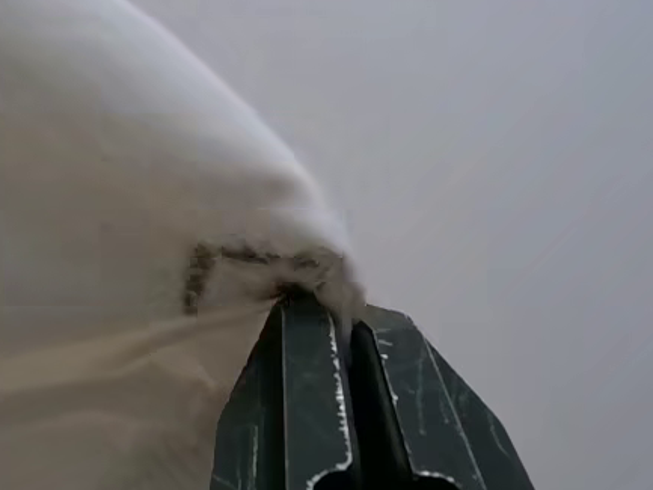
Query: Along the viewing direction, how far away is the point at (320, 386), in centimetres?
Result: The camera is 6.7 cm from the point at (320, 386).
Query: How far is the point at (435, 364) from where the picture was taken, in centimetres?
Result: Depth: 7.0 cm.
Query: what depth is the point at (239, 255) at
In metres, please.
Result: Its depth is about 0.084 m.
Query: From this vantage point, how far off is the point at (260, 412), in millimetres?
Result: 64 mm, roughly.
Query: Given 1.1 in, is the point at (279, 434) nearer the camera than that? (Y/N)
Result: N
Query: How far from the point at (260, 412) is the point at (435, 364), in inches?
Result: Close to 0.8 in.
